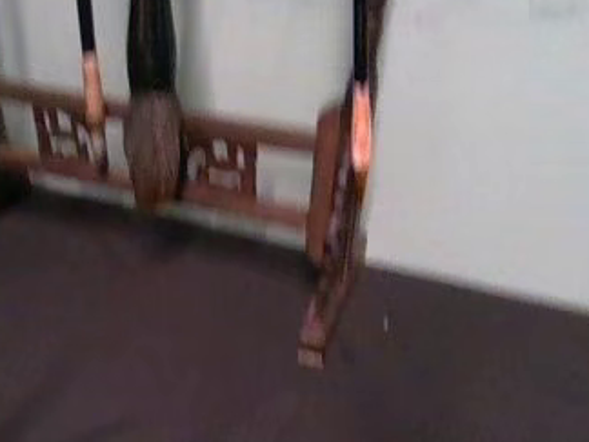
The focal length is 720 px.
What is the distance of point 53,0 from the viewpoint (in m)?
0.443

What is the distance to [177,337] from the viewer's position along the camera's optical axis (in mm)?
389

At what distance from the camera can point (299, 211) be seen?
0.393 meters

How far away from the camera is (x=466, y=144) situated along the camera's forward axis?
0.399m

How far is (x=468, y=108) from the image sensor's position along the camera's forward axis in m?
0.389

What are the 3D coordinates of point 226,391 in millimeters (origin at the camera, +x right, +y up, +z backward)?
(-35, -86, -357)

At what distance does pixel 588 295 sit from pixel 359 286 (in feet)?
0.401

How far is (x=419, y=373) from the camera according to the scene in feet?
1.231

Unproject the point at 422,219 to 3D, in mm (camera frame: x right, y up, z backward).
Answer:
(72, 0, -429)

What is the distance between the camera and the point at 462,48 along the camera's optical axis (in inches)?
14.79

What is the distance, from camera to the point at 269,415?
0.345 m

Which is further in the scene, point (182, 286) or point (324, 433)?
point (182, 286)

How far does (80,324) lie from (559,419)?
250 mm

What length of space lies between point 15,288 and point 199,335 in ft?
0.401

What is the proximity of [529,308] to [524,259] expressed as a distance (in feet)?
0.091

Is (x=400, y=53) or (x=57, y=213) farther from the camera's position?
(x=57, y=213)

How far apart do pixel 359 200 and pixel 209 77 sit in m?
0.126

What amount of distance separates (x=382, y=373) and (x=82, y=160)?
21.1cm

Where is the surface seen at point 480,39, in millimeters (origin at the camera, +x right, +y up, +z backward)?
(88, 87, -370)

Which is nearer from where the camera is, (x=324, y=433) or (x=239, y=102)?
(x=324, y=433)

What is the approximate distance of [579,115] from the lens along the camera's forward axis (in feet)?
1.227
